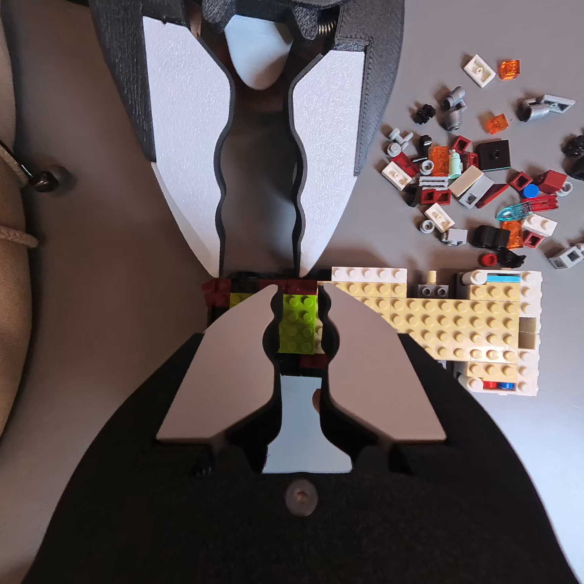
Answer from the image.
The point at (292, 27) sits 10 cm from the camera.
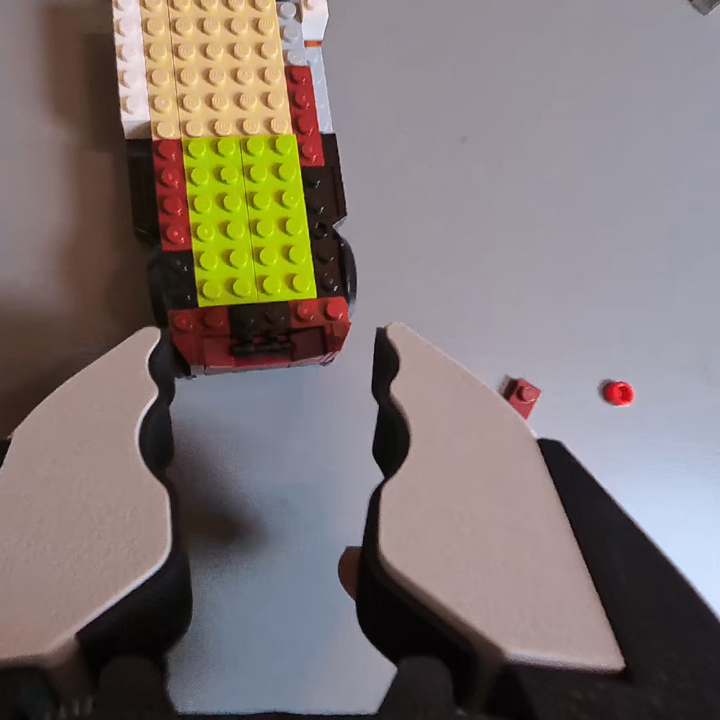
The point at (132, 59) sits 15 cm from the camera.
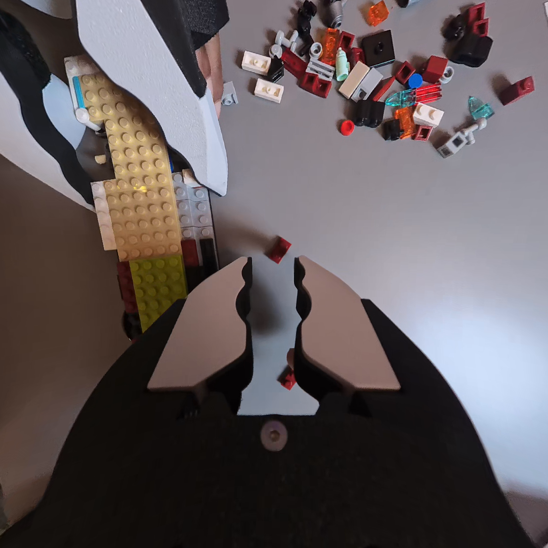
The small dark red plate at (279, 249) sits 15 cm from the camera.
